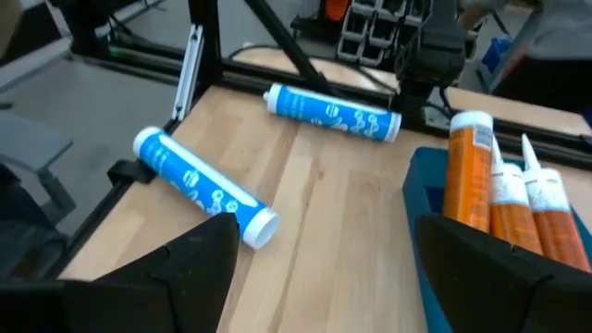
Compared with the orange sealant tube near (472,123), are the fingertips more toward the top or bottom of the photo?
bottom
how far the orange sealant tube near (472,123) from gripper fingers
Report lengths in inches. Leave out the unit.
13.1
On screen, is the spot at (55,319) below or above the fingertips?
below
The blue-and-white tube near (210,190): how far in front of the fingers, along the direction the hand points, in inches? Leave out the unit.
8.6
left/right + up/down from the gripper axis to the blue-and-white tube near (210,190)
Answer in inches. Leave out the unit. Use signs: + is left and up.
[4.3, -3.6]
